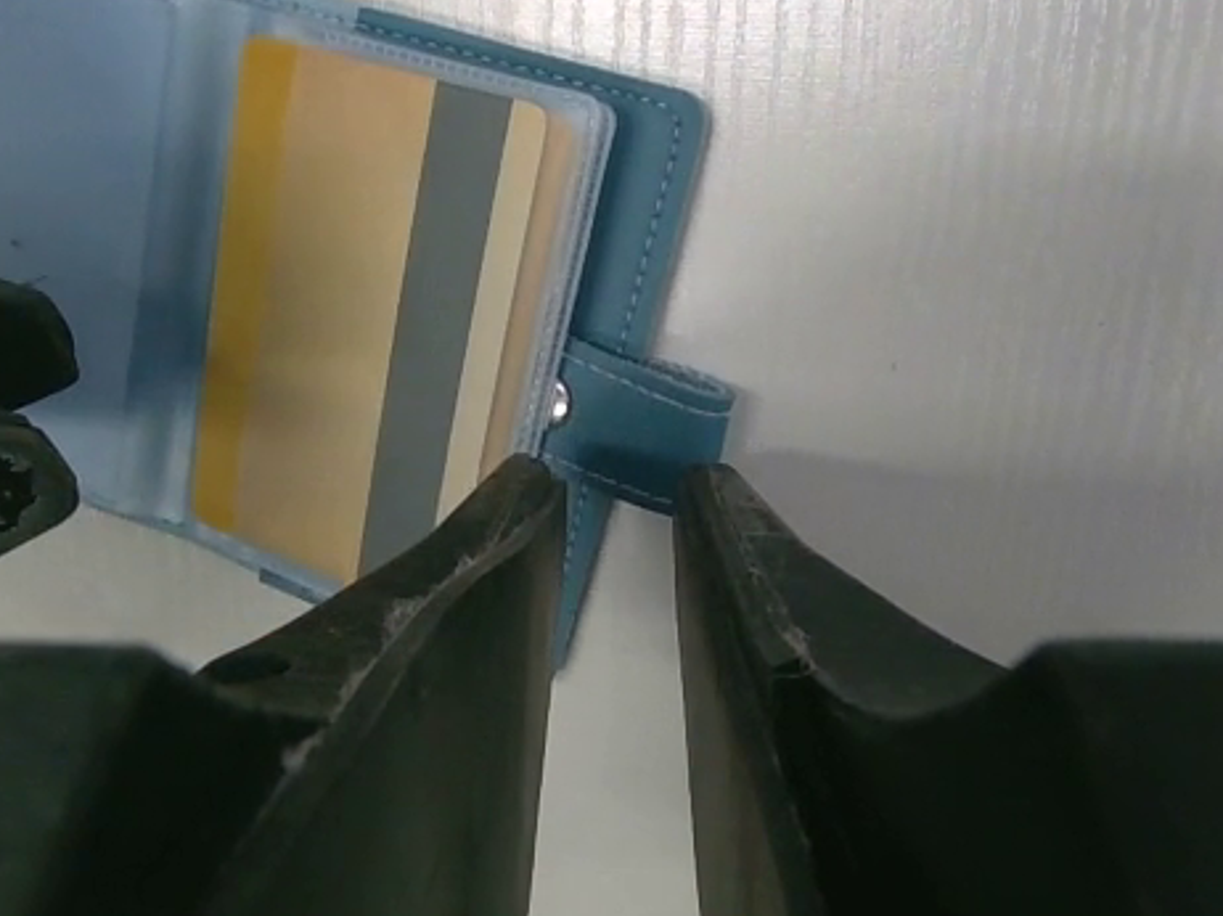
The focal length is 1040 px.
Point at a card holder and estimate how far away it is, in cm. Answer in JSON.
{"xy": [54, 83], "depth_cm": 18.3}
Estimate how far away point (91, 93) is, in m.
0.18
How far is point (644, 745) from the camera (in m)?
0.18
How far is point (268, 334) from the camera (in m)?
0.17
